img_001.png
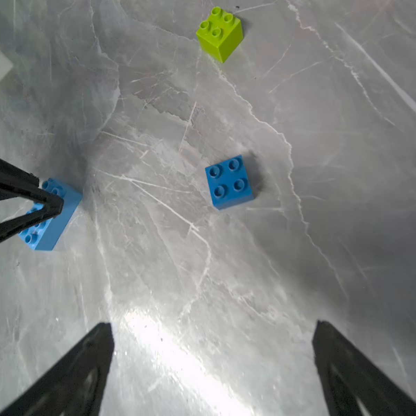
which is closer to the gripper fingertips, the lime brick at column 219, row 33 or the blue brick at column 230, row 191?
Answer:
the blue brick
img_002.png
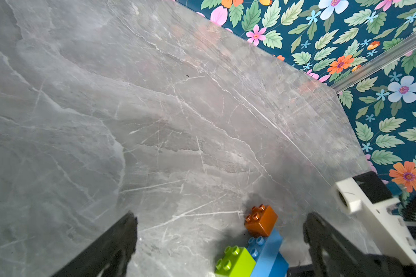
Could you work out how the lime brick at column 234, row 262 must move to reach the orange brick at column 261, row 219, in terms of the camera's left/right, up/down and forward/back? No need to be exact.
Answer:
35 mm to the right; 23 mm up; 35 mm forward
